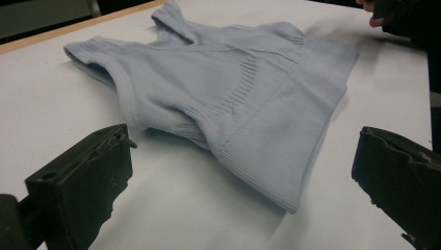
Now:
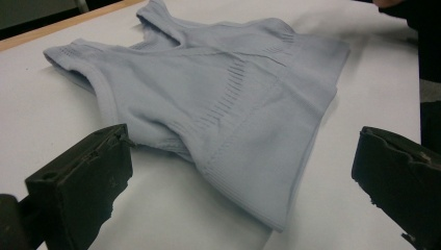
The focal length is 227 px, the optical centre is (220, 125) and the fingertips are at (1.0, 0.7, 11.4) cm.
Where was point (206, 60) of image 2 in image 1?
[220, 56]
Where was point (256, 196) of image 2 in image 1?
[269, 179]
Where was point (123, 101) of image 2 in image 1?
[141, 89]
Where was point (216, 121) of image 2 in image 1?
[230, 109]
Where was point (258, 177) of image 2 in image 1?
[271, 163]
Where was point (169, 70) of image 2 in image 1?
[184, 64]
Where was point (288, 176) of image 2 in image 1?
[300, 164]
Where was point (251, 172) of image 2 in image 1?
[264, 157]
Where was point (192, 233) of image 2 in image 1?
[206, 216]
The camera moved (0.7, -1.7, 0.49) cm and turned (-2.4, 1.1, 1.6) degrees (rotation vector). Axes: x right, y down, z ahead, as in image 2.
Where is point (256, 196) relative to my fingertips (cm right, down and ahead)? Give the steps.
In image 1: (269, 179)
Lens distortion: small
With the camera's turn undone = (269, 179) rotated by (2.4, -1.1, -1.6) degrees = (265, 168)
Shift in y = 168 - 196 = -28 px
Pixels from centre = 168 - 125 = 43 px
Depth = (focal length * move down - pixels from centre * move ahead) / shift = (227 * (-1.7) - 43 * 0.49) / (-28) = (-385.9 - 21.07) / (-28) = -406.97 / (-28) = 14.5 cm
Right of the camera = (x - centre x) * depth / focal length = (256 - 220) * 14.5 / 227 = 2.3 cm
Down from the camera = (y - centre y) * depth / focal length = (196 - 125) * 14.5 / 227 = 4.5 cm
From the fingertips = (right, down, depth) - fingertips = (2.3, 4.5, 14.5) - (1.0, 0.7, 11.4) = (1.3, 3.8, 3.1) cm
Would closing now pinch that exact spot? no
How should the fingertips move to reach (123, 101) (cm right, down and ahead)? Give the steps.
In image 1: (141, 89)
Lens distortion: small
With the camera's turn undone = (141, 89) rotated by (2.4, -1.1, -1.6) degrees = (134, 81)
Shift in y = 81 - 101 = -20 px
Pixels from centre = 81 - 125 = -44 px
Depth = (focal length * move down - pixels from centre * move ahead) / shift = (227 * (-1.7) - (-44) * 0.49) / (-20) = (-385.9 - (-21.56)) / (-20) = -364.34 / (-20) = 18.2 cm
Right of the camera = (x - centre x) * depth / focal length = (123 - 220) * 18.2 / 227 = -7.8 cm
Down from the camera = (y - centre y) * depth / focal length = (101 - 125) * 18.2 / 227 = -1.9 cm
From the fingertips = (right, down, depth) - fingertips = (-7.8, -1.9, 18.2) - (1.0, 0.7, 11.4) = (-8.8, -2.6, 6.8) cm
Would closing now pinch that exact spot? no
